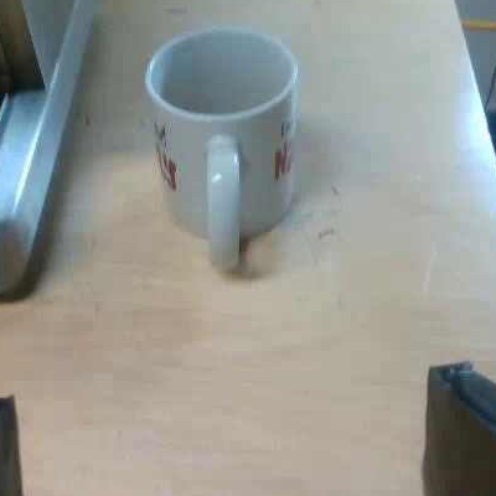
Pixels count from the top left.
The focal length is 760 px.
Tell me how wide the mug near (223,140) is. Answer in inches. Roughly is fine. Around 3 inches, I'd say.
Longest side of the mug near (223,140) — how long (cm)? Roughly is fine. It's about 14 centimetres long.
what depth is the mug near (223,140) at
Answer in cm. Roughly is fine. Somewhere near 38 centimetres.
